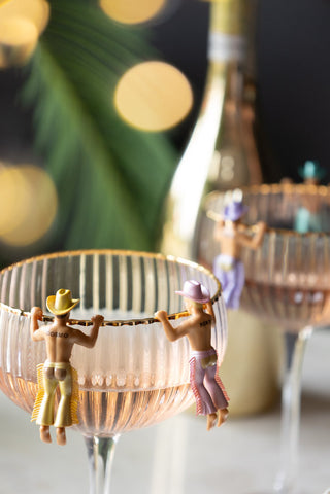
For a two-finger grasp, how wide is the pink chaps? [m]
0.013 meters
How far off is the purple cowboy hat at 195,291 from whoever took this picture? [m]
0.491 meters
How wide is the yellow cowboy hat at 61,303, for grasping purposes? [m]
0.013 meters
